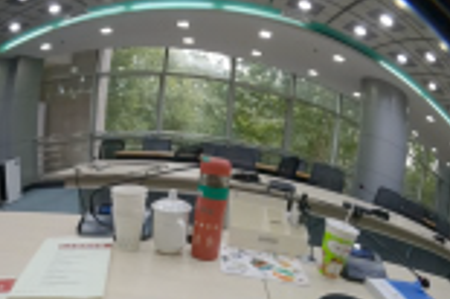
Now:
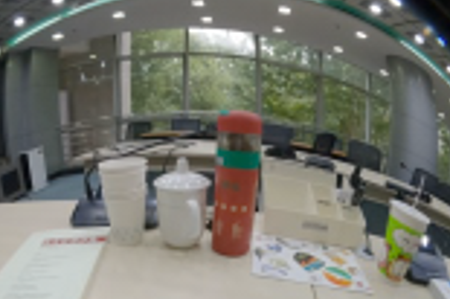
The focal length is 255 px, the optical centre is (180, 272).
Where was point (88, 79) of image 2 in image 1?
[66, 93]
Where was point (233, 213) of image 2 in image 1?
[208, 230]
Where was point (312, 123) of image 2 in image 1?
[279, 144]
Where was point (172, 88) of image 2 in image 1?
[145, 105]
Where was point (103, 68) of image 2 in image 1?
[82, 82]
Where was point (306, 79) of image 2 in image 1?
[277, 101]
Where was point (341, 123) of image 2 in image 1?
[309, 143]
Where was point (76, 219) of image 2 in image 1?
[82, 229]
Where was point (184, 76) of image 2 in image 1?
[159, 96]
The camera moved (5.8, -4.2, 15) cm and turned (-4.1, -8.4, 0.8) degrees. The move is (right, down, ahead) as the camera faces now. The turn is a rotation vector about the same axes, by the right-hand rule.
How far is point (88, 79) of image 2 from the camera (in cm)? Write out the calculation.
Match in image 1: (66, 93)
Lens distortion: too large to triangulate
Depth by eye ≈ 380.9 cm
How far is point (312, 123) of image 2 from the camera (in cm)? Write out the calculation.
Match in image 1: (279, 144)
Lens distortion: too large to triangulate
Depth by eye ≈ 398.7 cm
